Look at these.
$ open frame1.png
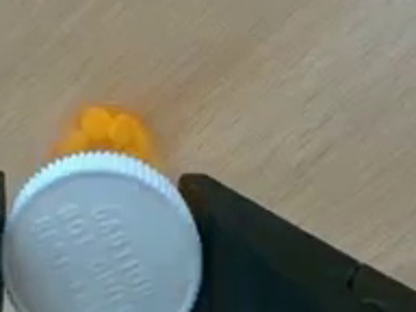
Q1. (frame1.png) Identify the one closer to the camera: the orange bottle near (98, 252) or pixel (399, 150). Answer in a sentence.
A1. The orange bottle near (98, 252) is closer to the camera.

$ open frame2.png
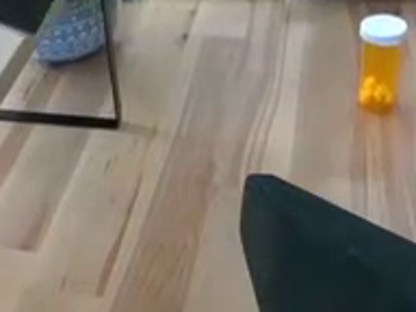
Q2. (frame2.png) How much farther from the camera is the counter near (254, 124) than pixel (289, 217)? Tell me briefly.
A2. Roughly 39.6cm farther from the camera.

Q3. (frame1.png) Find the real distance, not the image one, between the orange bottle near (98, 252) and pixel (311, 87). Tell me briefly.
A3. Just about 7.3cm.

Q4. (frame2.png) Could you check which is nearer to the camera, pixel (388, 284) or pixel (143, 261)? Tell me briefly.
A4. Going with pixel (388, 284).

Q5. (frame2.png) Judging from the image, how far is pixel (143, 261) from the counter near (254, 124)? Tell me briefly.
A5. 13.7cm or so.

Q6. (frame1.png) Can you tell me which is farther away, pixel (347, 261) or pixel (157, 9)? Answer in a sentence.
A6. I think pixel (157, 9).

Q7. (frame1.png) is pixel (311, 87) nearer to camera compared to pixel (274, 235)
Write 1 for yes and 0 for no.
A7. 0

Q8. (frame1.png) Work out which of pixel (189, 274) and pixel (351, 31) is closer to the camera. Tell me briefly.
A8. Pixel (189, 274).

